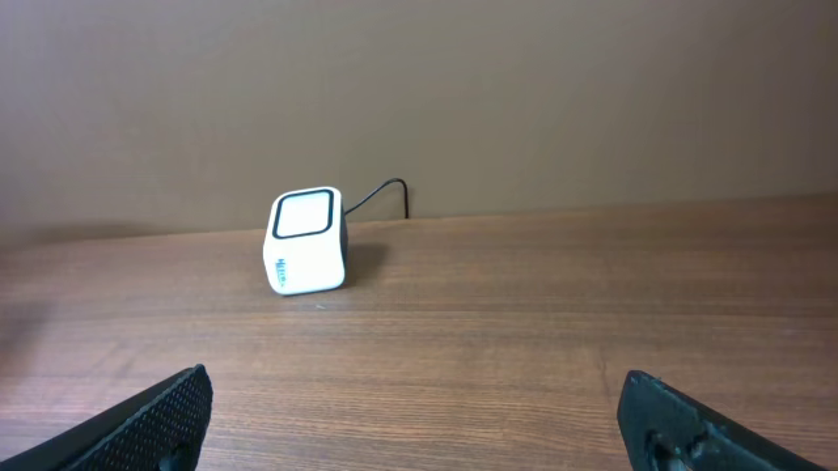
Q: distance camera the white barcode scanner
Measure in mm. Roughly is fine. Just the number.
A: 475
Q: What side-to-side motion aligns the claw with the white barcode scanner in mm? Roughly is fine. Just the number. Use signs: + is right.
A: -126
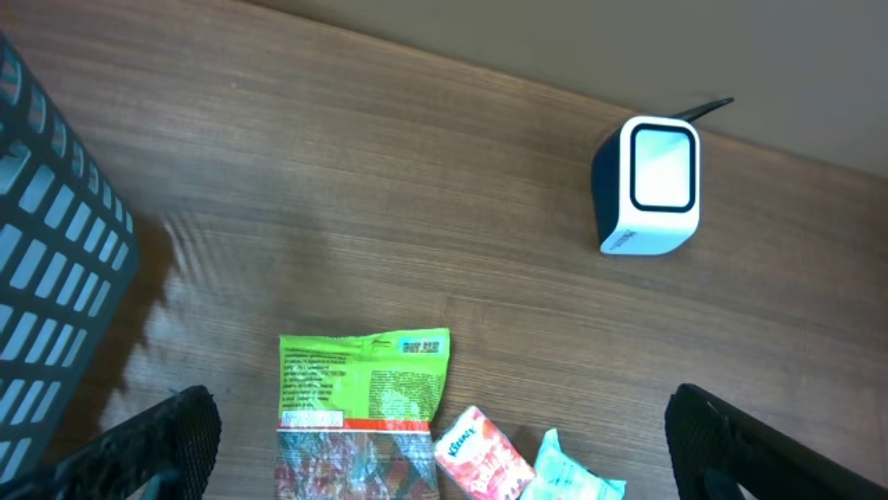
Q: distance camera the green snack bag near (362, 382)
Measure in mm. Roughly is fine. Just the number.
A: 363
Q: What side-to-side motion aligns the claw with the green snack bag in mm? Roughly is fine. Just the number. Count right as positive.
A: -66
